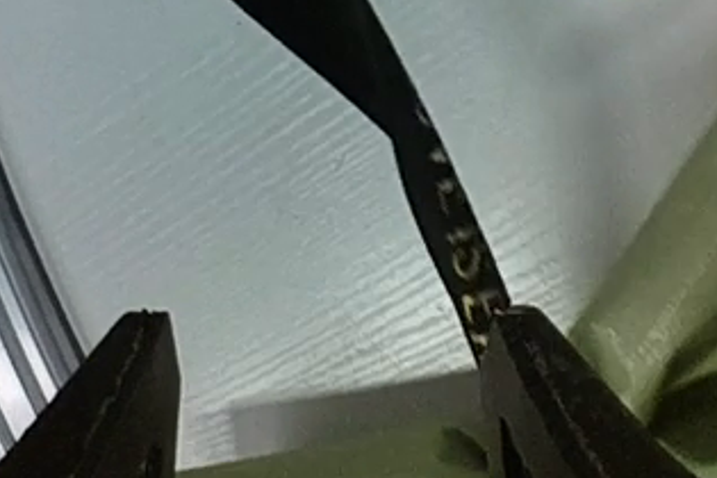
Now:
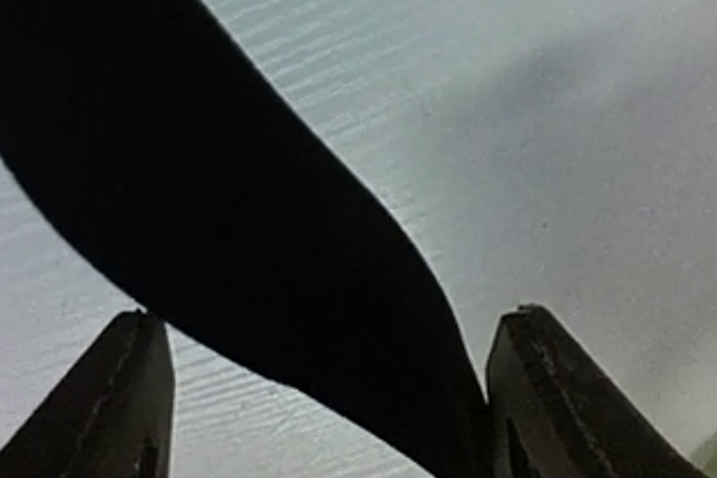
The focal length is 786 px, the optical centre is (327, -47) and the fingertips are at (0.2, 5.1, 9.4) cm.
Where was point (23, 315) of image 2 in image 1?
[112, 206]
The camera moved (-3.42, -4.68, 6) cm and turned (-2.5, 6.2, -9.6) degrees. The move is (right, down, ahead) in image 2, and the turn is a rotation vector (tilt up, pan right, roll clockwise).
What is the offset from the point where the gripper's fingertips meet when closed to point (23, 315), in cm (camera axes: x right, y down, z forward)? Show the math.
Same point in image 1: (112, 206)
Lens distortion: too large to triangulate
Depth by eye ≈ 21.1 cm
Right of the camera ≈ -9.3 cm
Down from the camera ≈ 11.1 cm
Offset = (right, down, depth) − fingertips = (-9.3, 11.1, 21.1) − (0.2, 5.1, 9.4) = (-9.5, 6.0, 11.7) cm
Between the fingers? no
